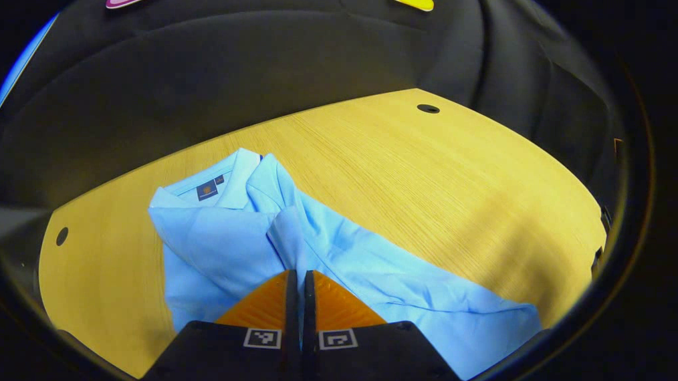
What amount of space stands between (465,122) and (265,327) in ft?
1.586

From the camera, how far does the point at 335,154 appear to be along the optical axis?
28.6 cm

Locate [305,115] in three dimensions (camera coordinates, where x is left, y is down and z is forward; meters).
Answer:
(0.060, -0.160, 0.378)

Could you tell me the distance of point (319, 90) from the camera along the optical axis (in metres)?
0.360

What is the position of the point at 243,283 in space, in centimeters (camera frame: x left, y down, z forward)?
(7.1, 8.5, 14.0)

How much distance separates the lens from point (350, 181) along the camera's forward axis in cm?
24.5

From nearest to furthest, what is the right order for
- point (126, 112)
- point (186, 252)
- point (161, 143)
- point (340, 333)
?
1. point (340, 333)
2. point (186, 252)
3. point (126, 112)
4. point (161, 143)

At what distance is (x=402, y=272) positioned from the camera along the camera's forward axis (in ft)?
0.509

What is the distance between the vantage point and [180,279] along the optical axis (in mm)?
136

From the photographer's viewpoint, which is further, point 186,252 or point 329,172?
point 329,172

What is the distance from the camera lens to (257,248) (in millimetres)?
165

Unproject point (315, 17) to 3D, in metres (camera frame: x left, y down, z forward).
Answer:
(0.020, -0.300, 0.224)

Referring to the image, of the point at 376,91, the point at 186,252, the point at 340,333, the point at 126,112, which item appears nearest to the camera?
the point at 340,333

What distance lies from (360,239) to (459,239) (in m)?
0.101

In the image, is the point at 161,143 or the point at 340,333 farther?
the point at 161,143

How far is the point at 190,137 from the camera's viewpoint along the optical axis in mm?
299

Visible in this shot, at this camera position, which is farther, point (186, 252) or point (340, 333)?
point (186, 252)

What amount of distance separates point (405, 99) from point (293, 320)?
511 millimetres

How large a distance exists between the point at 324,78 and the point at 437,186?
11.21 inches

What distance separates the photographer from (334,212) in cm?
20.2

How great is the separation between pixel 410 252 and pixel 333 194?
0.346ft

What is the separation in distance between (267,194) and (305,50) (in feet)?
0.871

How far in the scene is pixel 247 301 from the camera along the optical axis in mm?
92
